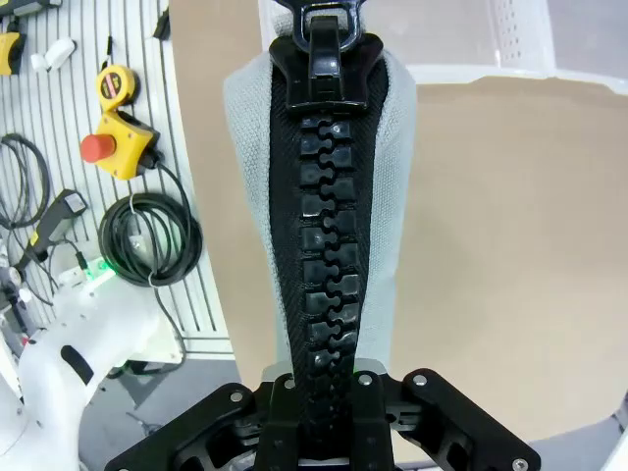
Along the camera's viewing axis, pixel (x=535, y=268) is 33.5 centimetres out.
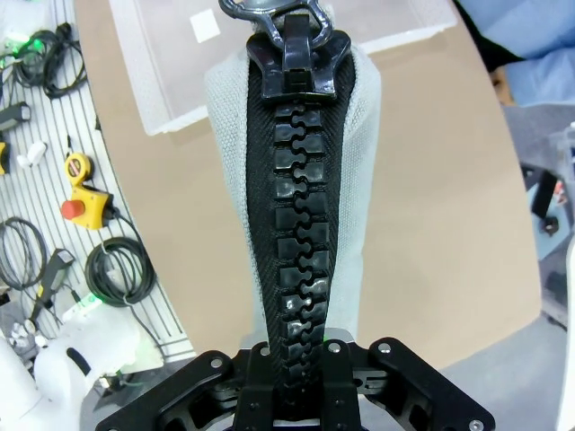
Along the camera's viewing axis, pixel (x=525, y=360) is 141.9 centimetres out.
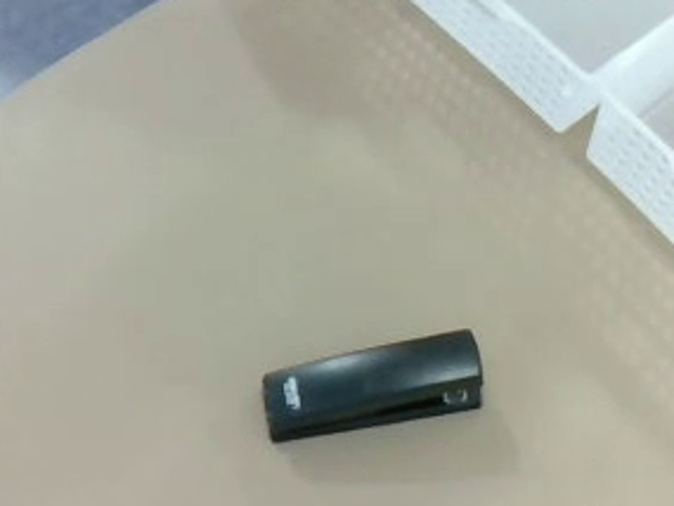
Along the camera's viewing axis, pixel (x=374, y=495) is 45.1 centimetres out.
